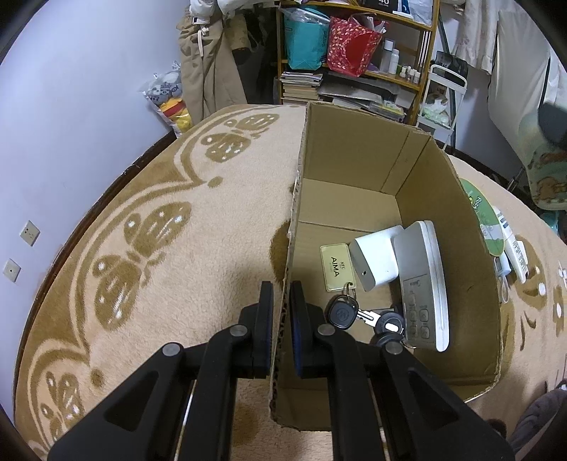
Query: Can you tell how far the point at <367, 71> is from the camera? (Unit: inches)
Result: around 28.6 inches
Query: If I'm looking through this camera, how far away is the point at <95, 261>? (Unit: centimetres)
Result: around 22.8 centimetres
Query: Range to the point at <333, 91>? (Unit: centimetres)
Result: around 88.3 centimetres
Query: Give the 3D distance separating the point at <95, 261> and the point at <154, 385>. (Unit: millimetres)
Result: around 290 millimetres
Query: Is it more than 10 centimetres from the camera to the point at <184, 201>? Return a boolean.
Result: true
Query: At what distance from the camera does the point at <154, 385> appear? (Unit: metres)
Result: around 0.048 metres
